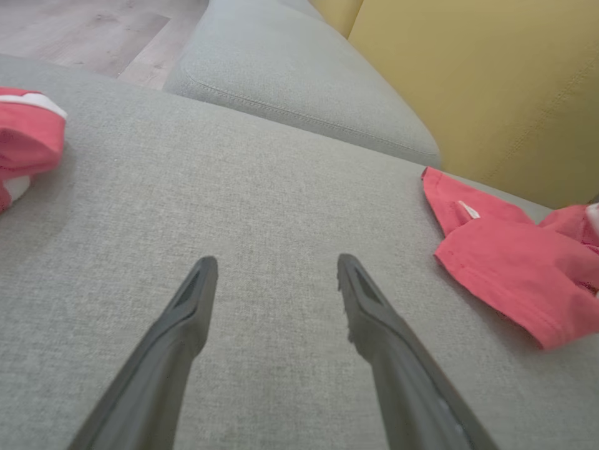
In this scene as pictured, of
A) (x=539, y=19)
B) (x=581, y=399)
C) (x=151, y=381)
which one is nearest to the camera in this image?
(x=151, y=381)

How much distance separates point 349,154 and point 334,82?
321 millimetres

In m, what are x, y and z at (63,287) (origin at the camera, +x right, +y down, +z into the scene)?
(-0.111, 0.029, 0.132)

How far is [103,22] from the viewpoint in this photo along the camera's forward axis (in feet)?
4.749

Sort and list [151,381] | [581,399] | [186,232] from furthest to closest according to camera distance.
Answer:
[581,399] > [186,232] > [151,381]

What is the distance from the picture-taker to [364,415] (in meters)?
0.143

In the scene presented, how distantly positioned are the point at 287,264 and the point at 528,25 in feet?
2.337

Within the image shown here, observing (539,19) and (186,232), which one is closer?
(186,232)

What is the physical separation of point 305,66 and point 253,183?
481mm

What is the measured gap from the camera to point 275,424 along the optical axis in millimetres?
127

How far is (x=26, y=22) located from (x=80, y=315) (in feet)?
5.628

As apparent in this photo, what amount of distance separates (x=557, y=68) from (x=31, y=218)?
73.2 cm

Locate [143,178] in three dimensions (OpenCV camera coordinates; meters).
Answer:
(-0.106, -0.032, 0.201)

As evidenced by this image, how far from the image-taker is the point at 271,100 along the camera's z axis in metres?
0.515

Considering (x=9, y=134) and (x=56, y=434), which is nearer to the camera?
(x=56, y=434)

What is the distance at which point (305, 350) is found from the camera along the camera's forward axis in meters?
0.155

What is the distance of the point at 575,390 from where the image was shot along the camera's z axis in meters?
0.206

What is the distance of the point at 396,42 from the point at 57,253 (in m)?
1.127

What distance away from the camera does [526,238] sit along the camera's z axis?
0.229 m

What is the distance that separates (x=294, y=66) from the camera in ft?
1.976

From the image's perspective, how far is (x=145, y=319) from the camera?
0.446 ft

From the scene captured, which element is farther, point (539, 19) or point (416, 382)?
point (539, 19)

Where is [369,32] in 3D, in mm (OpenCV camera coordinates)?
(267, -734, 1206)
